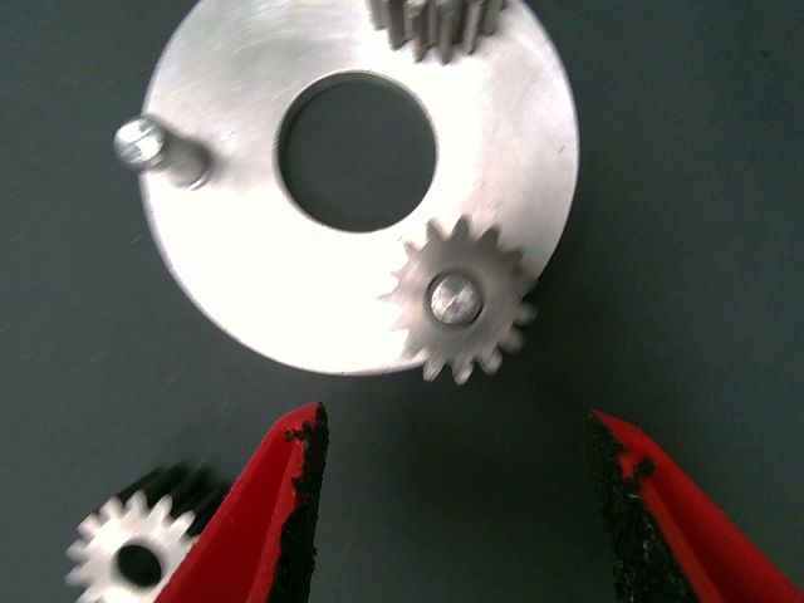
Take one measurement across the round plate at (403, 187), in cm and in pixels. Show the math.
Real size ≈ 13.3 cm
Edge pixels: (142, 187), (574, 187)
Size in pixels = 574 - 142 = 432 px
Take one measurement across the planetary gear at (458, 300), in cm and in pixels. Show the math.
Real size ≈ 3.8 cm
Edge pixels: (406, 351), (512, 249)
Size in pixels = sqrt((512 - 406)^2 + (351 - 249)^2) = 147 px
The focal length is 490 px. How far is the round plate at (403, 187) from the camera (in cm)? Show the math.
Distance from the camera = focal length * real size / size in pixels = 490 * 13.3 / 432 = 15.1 cm
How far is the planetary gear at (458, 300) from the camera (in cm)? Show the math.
Distance from the camera = focal length * real size / size in pixels = 490 * 3.8 / 147 = 12.7 cm
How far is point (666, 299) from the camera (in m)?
0.154
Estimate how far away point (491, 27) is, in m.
0.141
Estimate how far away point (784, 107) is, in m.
0.152
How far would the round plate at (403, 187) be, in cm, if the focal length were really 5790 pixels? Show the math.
Distance from the camera = focal length * real size / size in pixels = 5790 * 13.3 / 432 = 178.3 cm
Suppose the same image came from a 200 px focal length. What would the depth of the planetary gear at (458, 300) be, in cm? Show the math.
Distance from the camera = focal length * real size / size in pixels = 200 * 3.8 / 147 = 5.2 cm
